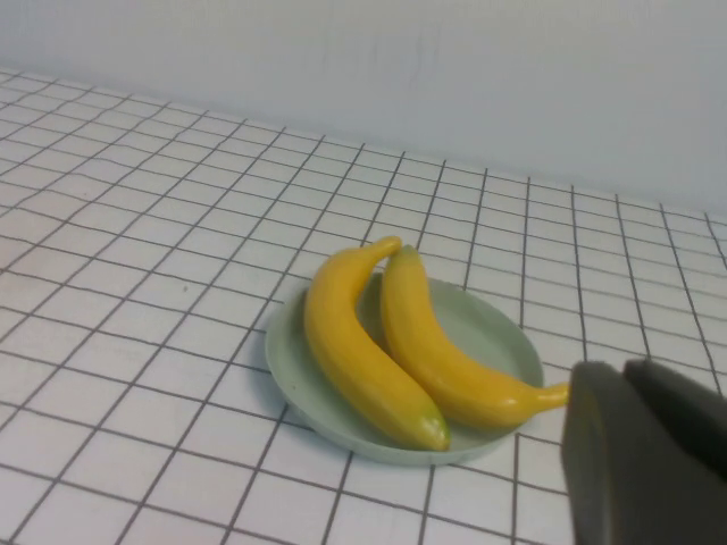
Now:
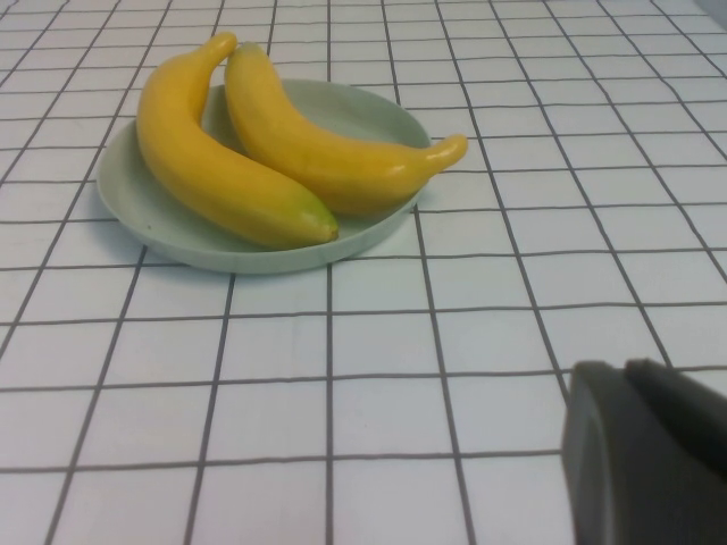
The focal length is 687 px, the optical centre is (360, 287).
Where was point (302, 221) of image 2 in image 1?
[421, 427]
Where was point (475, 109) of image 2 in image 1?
[588, 344]
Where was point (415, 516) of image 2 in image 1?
out of view
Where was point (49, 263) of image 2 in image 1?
[211, 400]
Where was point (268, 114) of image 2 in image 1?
[414, 322]
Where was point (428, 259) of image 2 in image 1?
[519, 485]
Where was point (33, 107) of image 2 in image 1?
[223, 247]
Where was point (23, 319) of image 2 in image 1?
[183, 446]
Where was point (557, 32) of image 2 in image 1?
[679, 282]
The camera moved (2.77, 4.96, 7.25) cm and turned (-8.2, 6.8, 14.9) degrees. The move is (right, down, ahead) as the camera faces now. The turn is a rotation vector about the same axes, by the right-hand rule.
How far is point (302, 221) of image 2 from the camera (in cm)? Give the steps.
Same point in image 1: (421, 427)
Lens distortion: small
Corrected for the turn = (421, 427) rotated by (8.2, -6.8, -14.9) degrees = (360, 318)
Parallax in y = 318 − 221 = 97 px
Pixels from centre = 318 − 287 = 31 px
Depth = (focal length × move down − pixels from centre × move ahead) / parallax = (687 × 4.96 − 31 × 7.25) / 97 = (3407.52 − 224.75) / 97 = 3182.77 / 97 = 32.8 cm
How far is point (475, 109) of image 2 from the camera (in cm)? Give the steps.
Same point in image 1: (588, 344)
Lens distortion: small
Corrected for the turn = (588, 344) rotated by (8.2, -6.8, -14.9) degrees = (496, 198)
Parallax in y = 198 − 109 = 89 px
Pixels from centre = 198 − 287 = -89 px
Depth = (focal length × move down − pixels from centre × move ahead) / parallax = (687 × 4.96 − (-89) × 7.25) / 89 = (3407.52 − (-645.25)) / 89 = 4052.77 / 89 = 45.5 cm
